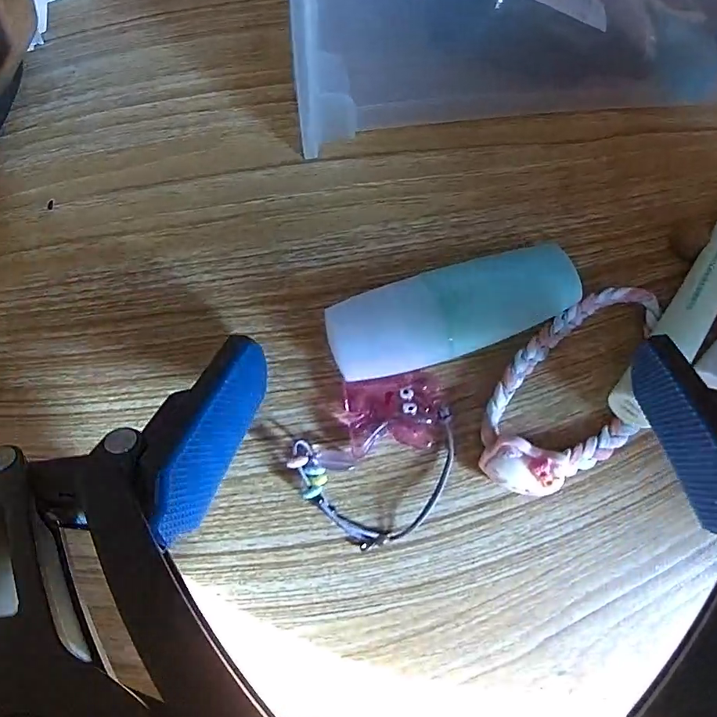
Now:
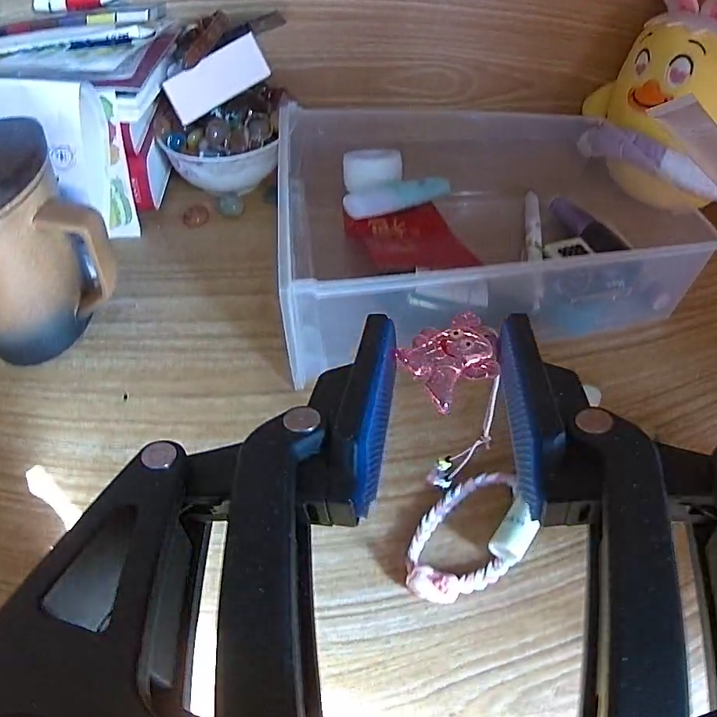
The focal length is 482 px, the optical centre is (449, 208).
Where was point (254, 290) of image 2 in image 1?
[245, 25]
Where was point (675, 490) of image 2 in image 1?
on the gripper
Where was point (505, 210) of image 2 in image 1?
out of view
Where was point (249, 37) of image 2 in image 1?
out of view
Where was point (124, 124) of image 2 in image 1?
out of view
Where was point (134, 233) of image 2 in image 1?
out of view
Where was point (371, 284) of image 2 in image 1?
out of view
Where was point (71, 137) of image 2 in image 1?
out of view
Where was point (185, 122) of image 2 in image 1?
out of view
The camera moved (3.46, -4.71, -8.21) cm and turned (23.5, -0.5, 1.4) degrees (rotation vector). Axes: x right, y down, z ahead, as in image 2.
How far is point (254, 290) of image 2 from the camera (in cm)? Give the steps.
Match in image 1: (245, 25)
Lens distortion: too large to triangulate
Estimated depth ≈ 27.6 cm
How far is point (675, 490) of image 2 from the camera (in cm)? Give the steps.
Match in image 1: it moves with the camera, so can't triangulate
Estimated depth ≈ 6.0 cm
